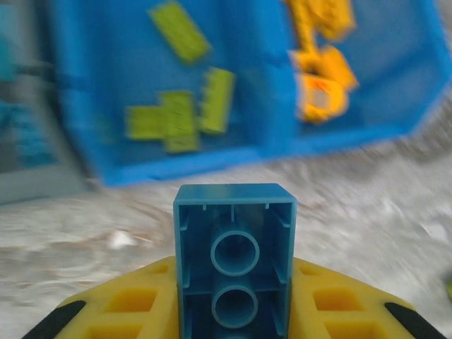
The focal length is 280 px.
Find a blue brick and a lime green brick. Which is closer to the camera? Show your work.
Blue brick: pixel (234, 229), depth: about 7.7 cm
Lime green brick: pixel (173, 21), depth: about 29.3 cm
Depths: 7.7 < 29.3
Closer: blue brick
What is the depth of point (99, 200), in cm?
28.0
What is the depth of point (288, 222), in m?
0.077
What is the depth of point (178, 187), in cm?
29.4
